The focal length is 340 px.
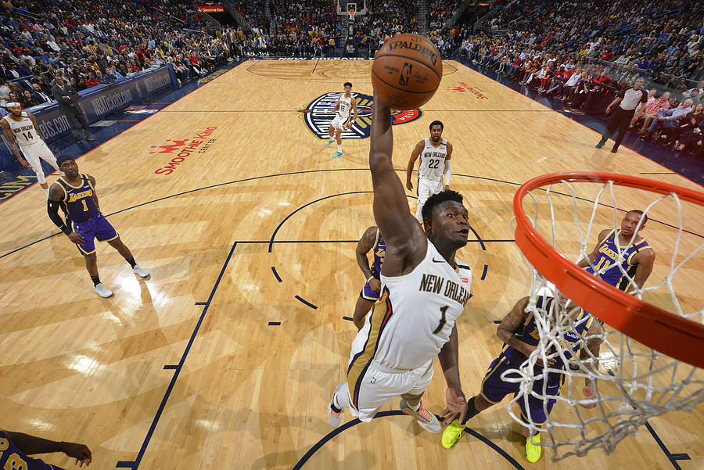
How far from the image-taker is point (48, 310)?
174 inches

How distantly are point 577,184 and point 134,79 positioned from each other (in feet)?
50.7

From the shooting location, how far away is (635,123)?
1091 centimetres

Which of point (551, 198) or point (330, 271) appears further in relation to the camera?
point (551, 198)

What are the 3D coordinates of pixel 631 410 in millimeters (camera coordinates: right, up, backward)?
(1979, -1240, -2428)

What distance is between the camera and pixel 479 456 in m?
2.94

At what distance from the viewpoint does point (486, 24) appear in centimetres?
2861

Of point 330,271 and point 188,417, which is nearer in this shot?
point 188,417

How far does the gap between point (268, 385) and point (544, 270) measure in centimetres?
286

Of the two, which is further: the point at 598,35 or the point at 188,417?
the point at 598,35

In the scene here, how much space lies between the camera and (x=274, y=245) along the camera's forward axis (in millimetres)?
5531

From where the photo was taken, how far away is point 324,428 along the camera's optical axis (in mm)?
3121

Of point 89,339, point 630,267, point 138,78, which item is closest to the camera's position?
point 630,267

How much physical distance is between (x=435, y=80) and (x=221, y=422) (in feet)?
11.1

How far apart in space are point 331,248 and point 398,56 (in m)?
3.72

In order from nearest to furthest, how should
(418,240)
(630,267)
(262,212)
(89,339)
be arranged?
(418,240), (630,267), (89,339), (262,212)

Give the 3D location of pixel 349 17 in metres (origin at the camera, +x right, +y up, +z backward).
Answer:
(-0.21, 16.88, -26.62)

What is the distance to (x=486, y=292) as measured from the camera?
183 inches

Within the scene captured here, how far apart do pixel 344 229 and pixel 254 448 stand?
3610 mm

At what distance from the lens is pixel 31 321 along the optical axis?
4273mm

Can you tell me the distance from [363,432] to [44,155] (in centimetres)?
818

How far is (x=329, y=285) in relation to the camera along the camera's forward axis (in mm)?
4758

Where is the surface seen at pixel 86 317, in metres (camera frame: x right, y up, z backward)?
(-3.35, -1.04, -4.33)
